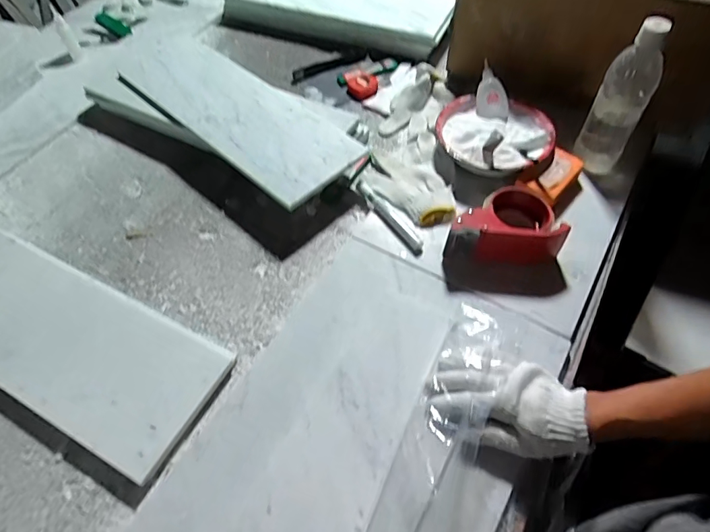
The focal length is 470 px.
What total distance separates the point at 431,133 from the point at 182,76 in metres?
0.439

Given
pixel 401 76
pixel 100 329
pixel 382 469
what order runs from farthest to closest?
1. pixel 401 76
2. pixel 100 329
3. pixel 382 469

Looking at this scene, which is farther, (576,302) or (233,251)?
(233,251)

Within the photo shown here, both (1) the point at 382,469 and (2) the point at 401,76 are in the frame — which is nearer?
(1) the point at 382,469

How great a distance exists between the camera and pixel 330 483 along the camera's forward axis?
1.541 feet

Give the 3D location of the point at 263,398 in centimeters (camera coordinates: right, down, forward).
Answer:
(-10.3, 14.9, 53.5)

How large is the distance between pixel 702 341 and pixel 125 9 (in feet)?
4.268

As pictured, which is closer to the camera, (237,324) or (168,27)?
(237,324)

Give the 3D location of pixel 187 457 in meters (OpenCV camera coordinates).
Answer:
(-0.179, 0.205, 0.506)

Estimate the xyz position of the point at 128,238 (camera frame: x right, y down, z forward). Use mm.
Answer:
(-330, -40, 692)

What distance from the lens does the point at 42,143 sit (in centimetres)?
81.8

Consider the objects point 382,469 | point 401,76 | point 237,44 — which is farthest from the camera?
point 237,44

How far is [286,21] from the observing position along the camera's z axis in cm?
99.3

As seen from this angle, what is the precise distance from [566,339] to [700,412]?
0.571 ft

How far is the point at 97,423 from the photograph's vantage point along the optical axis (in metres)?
0.516

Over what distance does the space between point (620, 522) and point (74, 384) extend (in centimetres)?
61.6

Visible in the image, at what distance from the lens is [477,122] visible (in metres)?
0.720

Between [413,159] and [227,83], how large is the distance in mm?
341

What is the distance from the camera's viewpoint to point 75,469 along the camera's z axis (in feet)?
1.673

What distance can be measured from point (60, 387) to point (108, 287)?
0.135 m

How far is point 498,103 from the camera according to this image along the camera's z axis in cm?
72.1

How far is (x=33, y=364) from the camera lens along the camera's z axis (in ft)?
1.826

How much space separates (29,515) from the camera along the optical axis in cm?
48.6
